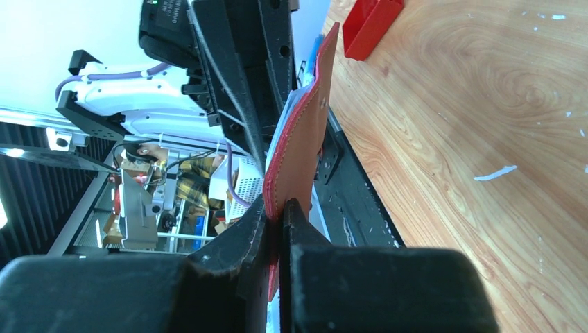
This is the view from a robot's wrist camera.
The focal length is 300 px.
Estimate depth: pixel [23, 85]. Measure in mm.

745 mm.

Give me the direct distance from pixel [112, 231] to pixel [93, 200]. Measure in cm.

64.0 cm.

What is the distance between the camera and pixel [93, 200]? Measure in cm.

469.3 cm.

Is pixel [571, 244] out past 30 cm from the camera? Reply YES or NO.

NO.

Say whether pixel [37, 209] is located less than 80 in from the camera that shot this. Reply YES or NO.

NO.

